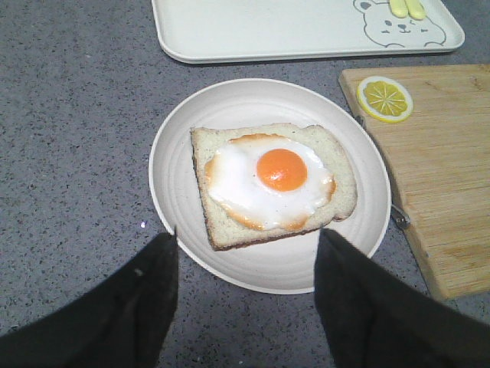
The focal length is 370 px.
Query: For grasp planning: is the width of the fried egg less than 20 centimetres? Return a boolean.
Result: true
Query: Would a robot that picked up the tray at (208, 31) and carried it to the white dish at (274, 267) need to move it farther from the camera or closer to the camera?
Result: closer
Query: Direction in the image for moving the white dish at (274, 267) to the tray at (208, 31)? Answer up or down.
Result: up
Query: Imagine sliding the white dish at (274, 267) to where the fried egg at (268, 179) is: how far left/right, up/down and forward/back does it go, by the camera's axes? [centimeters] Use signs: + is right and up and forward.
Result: [-0.4, 6.6, 1.4]
